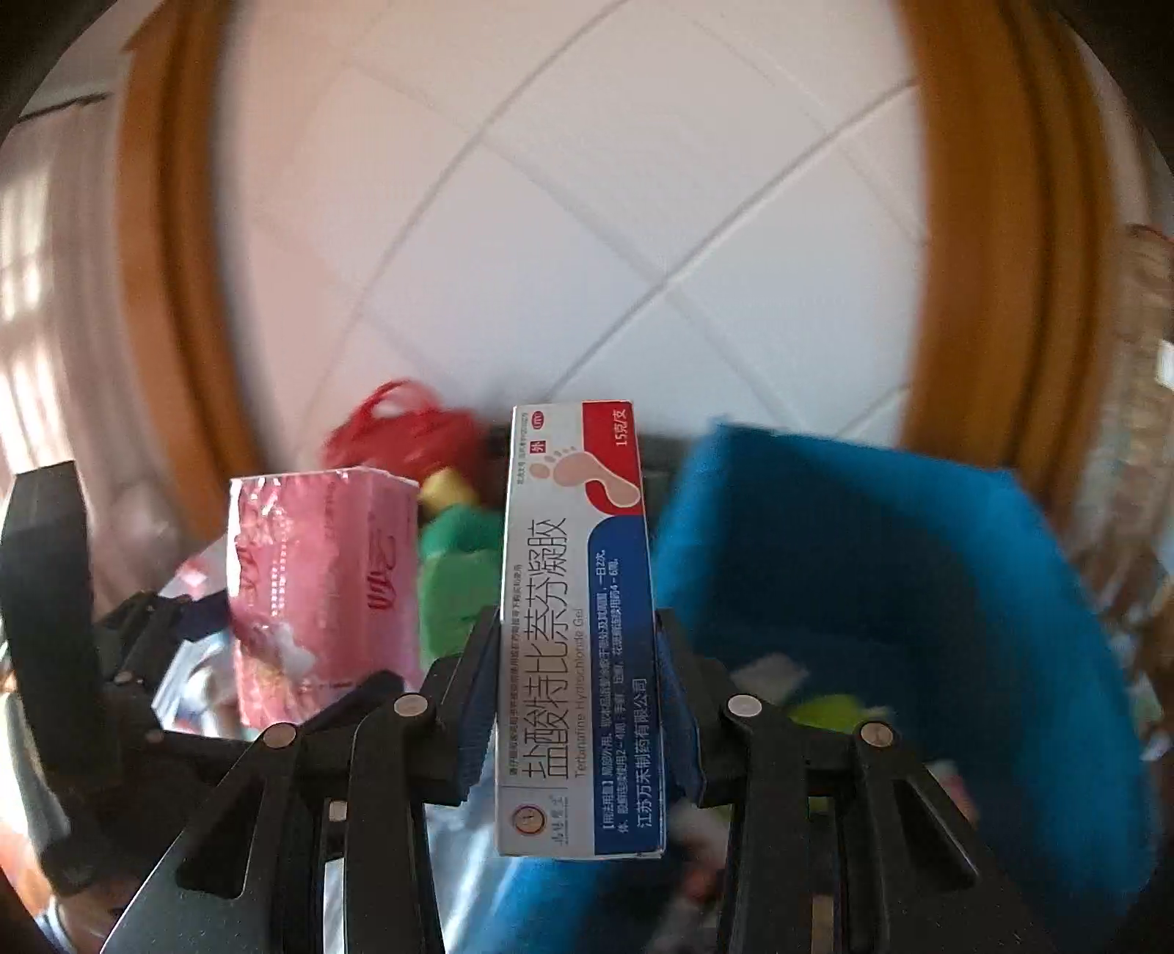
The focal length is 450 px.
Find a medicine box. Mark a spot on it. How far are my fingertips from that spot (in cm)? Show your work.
Where the fingertips would meet: at (582, 624), depth ≈ 12.9 cm
Medicine box: at (577, 624), depth ≈ 11.6 cm
Ahead = object depth - fingertip depth = 11.6 - 12.9 = -1.3 cm
Right of the fingertips ≈ -0.2 cm
Down from the fingertips ≈ -0.4 cm
Total distance = √(ahead² + right² + down²) = √((-1.3)² + (-0.2)² + (-0.4)²) = 1.4 cm
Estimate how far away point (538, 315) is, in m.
0.73
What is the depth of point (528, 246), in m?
0.67
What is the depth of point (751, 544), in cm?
55.2
